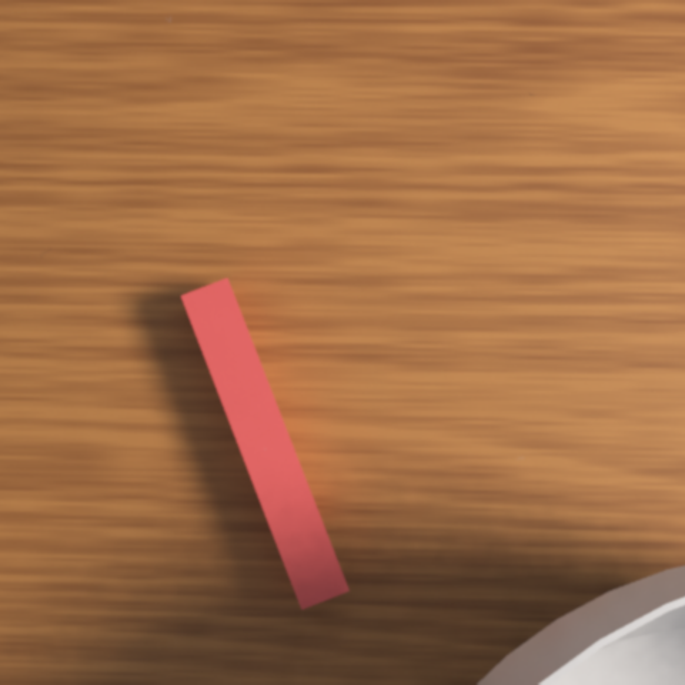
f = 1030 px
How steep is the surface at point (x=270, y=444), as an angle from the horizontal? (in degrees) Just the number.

0

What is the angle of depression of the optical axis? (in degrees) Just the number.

84

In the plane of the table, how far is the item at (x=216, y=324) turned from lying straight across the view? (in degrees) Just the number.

68

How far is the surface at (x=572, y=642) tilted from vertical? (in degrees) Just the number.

2

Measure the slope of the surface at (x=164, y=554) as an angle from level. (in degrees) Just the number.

0

